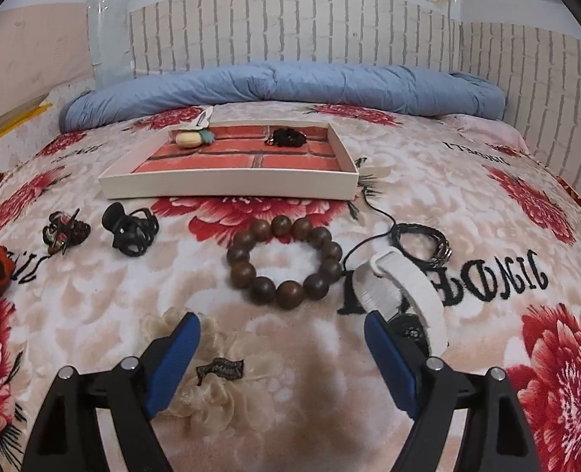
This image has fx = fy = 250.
Comparing pixel x=428, y=259 and pixel x=153, y=373, the more distant object is pixel x=428, y=259.
Depth-wise, pixel x=134, y=112 exceeds pixel x=248, y=189 by 458 mm.
From the viewpoint of this photo, pixel x=199, y=57 is 965 mm away.
As far as I can tell, pixel x=321, y=292 is 171 mm from the camera.
From the lens, pixel x=330, y=286 is about 183 mm away.
The 3D distance between pixel x=330, y=286 and pixel x=199, y=57 comes to 1334 mm.
The vector from pixel x=134, y=112 to pixel x=321, y=292 has a length of 981 mm.
